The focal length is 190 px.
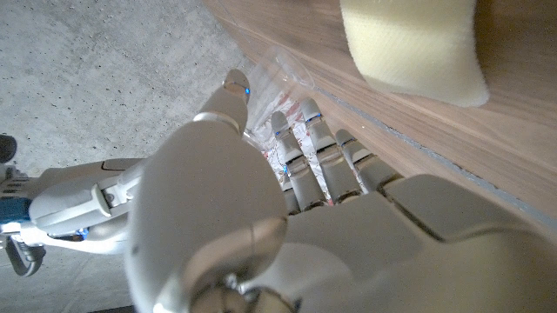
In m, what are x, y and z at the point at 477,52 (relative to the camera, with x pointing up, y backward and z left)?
(0.055, -0.106, -0.112)

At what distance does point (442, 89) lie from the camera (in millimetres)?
118

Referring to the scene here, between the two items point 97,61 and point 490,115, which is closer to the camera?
point 490,115

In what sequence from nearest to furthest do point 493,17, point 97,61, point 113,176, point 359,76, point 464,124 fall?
1. point 493,17
2. point 464,124
3. point 113,176
4. point 359,76
5. point 97,61

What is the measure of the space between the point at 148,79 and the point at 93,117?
0.21m

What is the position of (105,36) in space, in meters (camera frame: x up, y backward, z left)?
(0.322, -0.544, 0.473)

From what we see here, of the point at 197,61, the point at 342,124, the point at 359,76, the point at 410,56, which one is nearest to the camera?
the point at 410,56

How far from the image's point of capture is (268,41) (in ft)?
1.24

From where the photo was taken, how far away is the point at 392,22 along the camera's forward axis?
0.11m

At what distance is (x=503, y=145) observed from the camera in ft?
0.47

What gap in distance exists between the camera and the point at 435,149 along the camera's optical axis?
0.711 ft

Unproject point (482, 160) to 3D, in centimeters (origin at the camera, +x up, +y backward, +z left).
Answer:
(0.1, -17.1, -18.4)

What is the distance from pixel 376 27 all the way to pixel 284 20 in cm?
17.9

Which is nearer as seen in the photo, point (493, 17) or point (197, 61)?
point (493, 17)

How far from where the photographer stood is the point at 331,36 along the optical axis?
0.663 feet

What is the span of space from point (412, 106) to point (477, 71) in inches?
3.39

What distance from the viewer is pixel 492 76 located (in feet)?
0.36

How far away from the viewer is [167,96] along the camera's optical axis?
2.304 ft

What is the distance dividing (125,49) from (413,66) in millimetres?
747

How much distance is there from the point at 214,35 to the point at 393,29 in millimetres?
714

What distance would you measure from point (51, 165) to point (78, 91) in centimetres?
26.6

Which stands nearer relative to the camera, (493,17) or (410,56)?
(493,17)

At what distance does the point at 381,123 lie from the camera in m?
0.27
